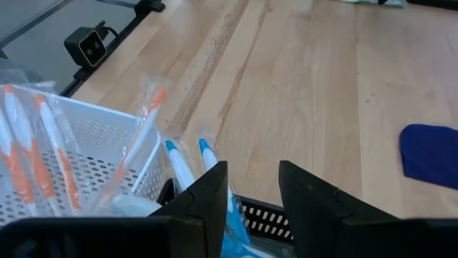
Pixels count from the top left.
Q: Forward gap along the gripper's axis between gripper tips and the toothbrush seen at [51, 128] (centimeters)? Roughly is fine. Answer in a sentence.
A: Counting only the direction the gripper points, the toothbrush seen at [51, 128] is ahead of the jaw tips by 11cm.
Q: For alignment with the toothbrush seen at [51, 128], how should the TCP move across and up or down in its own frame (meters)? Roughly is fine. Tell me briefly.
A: It's 0.18m left and 0.02m down.
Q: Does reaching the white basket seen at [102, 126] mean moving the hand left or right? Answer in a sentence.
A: Relative to the end effector, the white basket seen at [102, 126] falls on the left.
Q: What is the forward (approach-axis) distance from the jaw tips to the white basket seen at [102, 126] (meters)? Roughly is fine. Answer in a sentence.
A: Ignoring sideways offset, the white basket seen at [102, 126] is ahead of the fingertips along the approach axis by 0.13m.
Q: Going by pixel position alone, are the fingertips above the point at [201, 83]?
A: No.
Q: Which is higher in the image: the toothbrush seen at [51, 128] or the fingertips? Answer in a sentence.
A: The toothbrush seen at [51, 128] is higher in the image.
